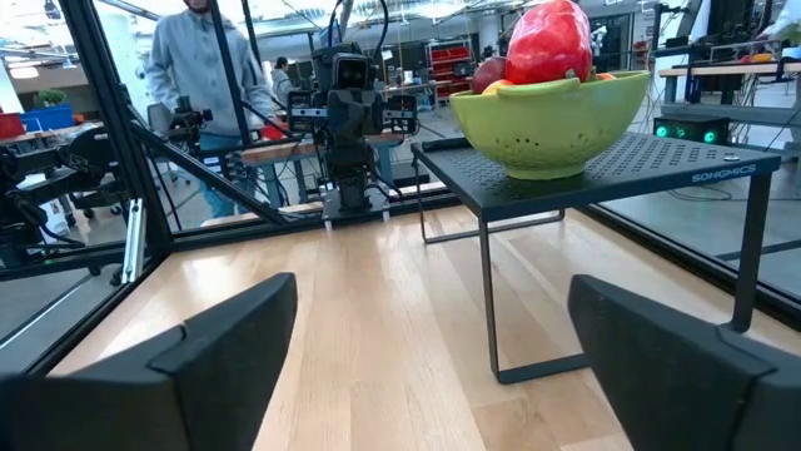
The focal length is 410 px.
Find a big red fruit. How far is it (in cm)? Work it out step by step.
Location: (548, 57)
Edge pixels: (511, 41), (590, 41)
Span in the image = 590 − 511 = 79 px
Physical span ≈ 5.2 cm
Distance = focal length × physical span ÷ span in the image = 410 × 5.2 ÷ 79 = 27.0 cm
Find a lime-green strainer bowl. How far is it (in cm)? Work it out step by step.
Location: (543, 125)
Edge pixels: (469, 139), (630, 120)
Span in the image = √((630 − 469)² + (139 − 120)²) = 162 px
Physical span ≈ 11.6 cm
Distance = focal length × physical span ÷ span in the image = 410 × 11.6 ÷ 162 = 29.4 cm
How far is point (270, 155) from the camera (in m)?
1.895
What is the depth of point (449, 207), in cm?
77.1
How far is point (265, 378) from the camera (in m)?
0.088
